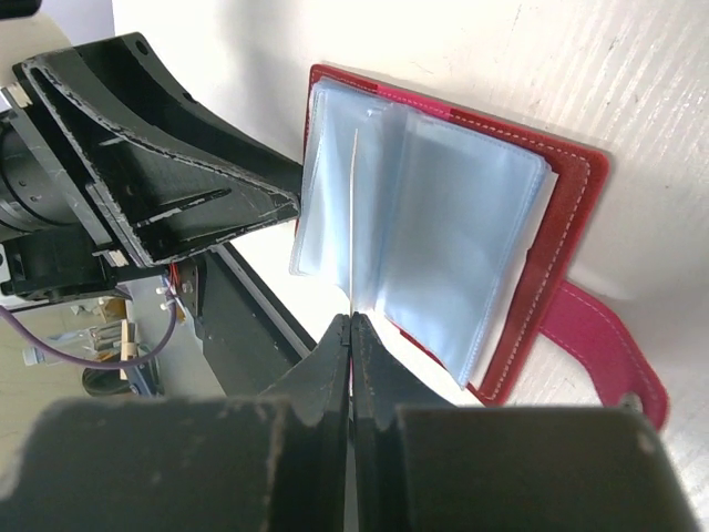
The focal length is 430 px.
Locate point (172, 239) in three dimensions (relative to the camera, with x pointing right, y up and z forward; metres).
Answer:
(-0.095, 0.017, 0.224)

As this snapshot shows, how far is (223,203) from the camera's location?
214 mm

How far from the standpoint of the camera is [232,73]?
307 mm

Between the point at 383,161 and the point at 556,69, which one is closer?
the point at 556,69

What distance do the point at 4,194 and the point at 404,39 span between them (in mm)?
209

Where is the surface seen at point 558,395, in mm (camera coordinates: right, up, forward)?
(72, -43, 151)

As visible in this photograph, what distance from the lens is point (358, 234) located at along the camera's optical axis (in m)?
0.194

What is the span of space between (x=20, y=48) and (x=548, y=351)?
0.250m

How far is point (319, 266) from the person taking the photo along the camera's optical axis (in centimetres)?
21.4

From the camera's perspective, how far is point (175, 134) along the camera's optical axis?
0.227 metres

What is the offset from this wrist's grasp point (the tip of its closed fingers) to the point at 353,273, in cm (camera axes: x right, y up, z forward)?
(0.1, 1.7, 5.1)

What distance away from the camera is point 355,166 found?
185 millimetres

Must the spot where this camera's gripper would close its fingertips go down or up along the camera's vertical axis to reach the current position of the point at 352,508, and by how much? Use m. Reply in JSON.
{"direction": "down", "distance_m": 0.036}

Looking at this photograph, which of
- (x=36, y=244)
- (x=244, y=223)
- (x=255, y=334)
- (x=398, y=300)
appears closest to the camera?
(x=398, y=300)

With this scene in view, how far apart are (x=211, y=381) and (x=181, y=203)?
31.9cm

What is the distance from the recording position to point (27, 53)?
187 millimetres

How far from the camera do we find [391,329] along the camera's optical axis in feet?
0.716

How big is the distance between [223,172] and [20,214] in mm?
117

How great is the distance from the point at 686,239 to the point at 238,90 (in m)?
0.281

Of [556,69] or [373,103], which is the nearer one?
[556,69]

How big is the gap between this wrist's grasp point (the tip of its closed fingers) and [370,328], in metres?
0.024

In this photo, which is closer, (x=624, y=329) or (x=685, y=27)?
(x=685, y=27)

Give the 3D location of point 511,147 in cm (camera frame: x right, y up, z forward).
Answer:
(5.2, 4.1, 14.3)

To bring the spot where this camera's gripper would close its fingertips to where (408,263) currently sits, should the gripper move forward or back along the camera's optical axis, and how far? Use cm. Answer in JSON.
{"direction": "forward", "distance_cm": 3.8}

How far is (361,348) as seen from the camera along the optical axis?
0.108m

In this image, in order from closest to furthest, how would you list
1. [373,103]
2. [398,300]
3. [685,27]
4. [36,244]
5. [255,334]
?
[685,27]
[373,103]
[398,300]
[255,334]
[36,244]

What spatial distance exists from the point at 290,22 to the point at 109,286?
0.322 metres
